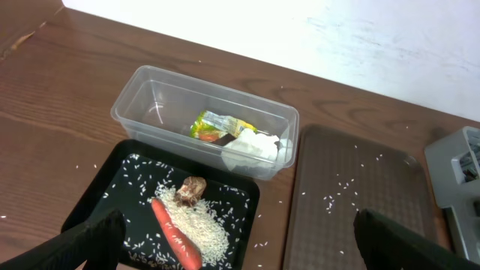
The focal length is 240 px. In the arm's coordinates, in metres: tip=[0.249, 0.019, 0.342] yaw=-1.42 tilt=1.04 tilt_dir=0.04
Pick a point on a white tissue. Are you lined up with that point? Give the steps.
White tissue: at (252, 143)
Spot straight below the gripper: below the image
Error right in the image ~ 0.082 m
Error up in the image ~ 0.224 m
Image right, in the arm's axes = (cos(yaw), sin(yaw)) = (cos(-1.42), sin(-1.42)) = (0.150, -0.989)
Image up, in the arm's axes = (-sin(yaw), cos(yaw)) = (0.989, 0.150)
Move = error right * image right + error up * image up = 0.082 * (0.150, -0.989) + 0.224 * (0.989, 0.150) = (0.234, -0.047) m
Goal = tip + move = (0.249, 0.019) + (0.234, -0.047) = (0.483, -0.028) m
Distance to move = sqrt(0.234**2 + (-0.047)**2) = 0.239 m
Lined up (within 0.02 m)? 0.239 >= 0.02, so no
